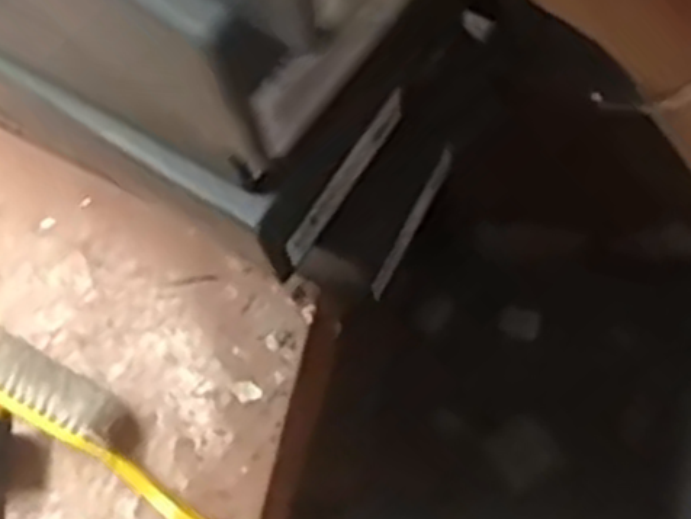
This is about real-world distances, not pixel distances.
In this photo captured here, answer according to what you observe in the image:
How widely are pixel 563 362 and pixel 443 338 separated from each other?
0.152 meters

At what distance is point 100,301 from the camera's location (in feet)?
2.177

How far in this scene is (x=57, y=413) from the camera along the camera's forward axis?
59.8 centimetres

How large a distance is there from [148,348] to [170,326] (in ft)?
0.060

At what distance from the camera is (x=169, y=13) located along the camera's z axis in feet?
0.949

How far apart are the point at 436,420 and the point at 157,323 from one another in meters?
0.658

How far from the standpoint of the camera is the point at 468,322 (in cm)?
132.6

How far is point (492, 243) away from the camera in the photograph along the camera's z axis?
1.313 m

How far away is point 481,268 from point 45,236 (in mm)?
733

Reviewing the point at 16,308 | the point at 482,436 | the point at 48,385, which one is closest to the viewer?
the point at 48,385

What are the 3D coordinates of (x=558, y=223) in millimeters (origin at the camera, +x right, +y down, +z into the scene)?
(256, -43, 1296)

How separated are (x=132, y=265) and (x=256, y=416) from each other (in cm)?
12.4

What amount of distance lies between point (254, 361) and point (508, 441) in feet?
2.331

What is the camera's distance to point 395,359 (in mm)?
1268

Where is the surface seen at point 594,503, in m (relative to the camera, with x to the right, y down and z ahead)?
(0.301, 0.295, 1.287)

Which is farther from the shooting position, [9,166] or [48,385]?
[9,166]

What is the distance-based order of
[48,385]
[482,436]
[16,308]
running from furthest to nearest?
1. [482,436]
2. [16,308]
3. [48,385]

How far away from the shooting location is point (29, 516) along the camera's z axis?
623mm

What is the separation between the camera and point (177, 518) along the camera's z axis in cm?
59.5

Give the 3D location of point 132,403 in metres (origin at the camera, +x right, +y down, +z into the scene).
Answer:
(-0.127, 0.086, 0.644)

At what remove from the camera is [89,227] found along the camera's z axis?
0.677 metres

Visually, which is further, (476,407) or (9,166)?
(476,407)
